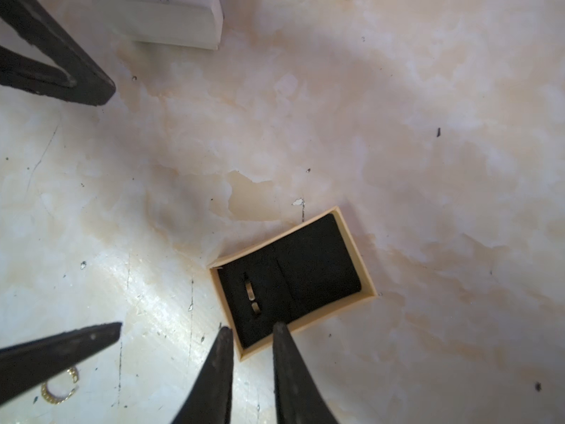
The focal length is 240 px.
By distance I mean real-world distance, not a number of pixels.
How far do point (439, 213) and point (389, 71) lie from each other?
96 millimetres

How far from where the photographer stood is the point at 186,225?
0.149m

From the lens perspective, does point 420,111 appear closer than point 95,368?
No

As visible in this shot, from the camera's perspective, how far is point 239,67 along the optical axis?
6.49 inches

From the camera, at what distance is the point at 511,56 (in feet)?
0.603

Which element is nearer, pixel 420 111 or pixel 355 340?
pixel 355 340

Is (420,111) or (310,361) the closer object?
(310,361)

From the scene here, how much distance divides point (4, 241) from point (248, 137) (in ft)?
0.580

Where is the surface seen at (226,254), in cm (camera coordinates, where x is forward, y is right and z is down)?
(15.0, -3.7, 2.5)

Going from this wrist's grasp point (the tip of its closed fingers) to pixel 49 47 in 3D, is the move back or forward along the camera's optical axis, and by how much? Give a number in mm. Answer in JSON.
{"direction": "back", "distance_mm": 21}

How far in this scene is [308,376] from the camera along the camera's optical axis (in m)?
0.071

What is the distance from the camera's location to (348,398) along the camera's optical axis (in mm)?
148

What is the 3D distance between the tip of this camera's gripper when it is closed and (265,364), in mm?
62

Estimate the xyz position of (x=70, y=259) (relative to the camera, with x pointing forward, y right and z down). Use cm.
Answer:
(14.0, -13.9, 2.9)

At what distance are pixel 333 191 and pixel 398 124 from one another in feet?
0.205

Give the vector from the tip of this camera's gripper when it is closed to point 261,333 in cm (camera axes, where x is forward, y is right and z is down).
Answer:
(3.5, 0.0, 1.4)

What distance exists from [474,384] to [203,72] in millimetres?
250

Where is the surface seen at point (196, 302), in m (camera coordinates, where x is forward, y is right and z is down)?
(0.145, -0.055, 0.053)

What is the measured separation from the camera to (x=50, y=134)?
147 millimetres

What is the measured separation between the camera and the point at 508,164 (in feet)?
0.571

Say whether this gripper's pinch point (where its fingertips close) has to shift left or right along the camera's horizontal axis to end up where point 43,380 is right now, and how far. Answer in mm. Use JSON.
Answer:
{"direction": "left", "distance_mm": 49}

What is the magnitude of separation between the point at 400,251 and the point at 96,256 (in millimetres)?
195

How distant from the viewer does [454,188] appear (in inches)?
6.64

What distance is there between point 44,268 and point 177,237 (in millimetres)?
89

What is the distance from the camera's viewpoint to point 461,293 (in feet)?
0.529
